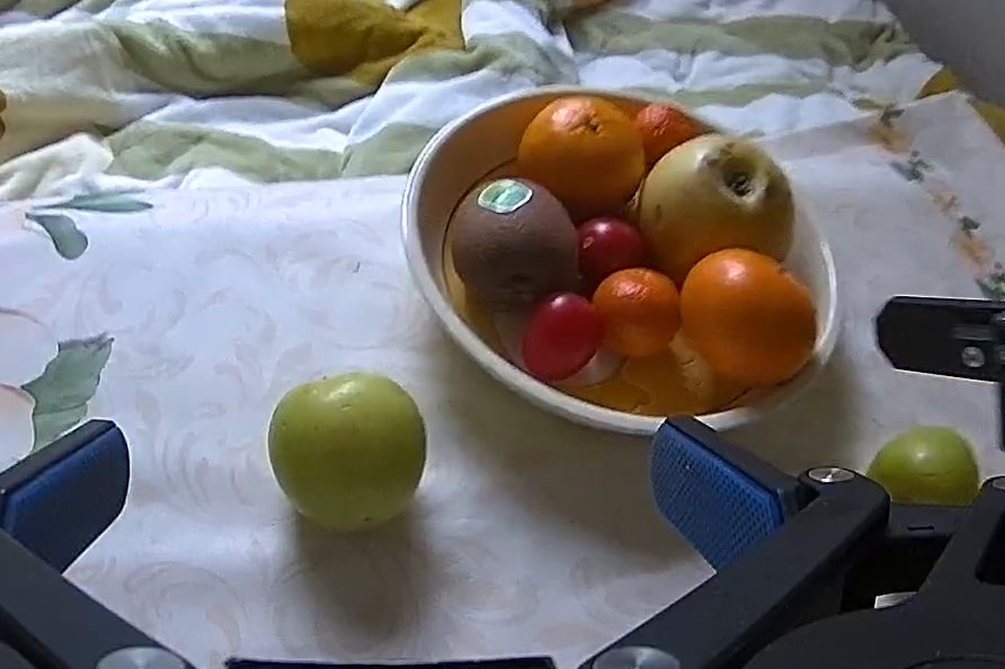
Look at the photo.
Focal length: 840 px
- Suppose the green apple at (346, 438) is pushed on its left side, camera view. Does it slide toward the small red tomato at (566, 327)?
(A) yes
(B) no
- (A)
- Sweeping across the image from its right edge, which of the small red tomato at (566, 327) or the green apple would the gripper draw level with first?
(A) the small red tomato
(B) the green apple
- (A)
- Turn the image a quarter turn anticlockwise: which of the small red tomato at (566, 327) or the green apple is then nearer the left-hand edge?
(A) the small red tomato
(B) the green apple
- (A)
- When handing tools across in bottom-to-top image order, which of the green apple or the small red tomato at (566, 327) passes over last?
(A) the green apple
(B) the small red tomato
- (B)
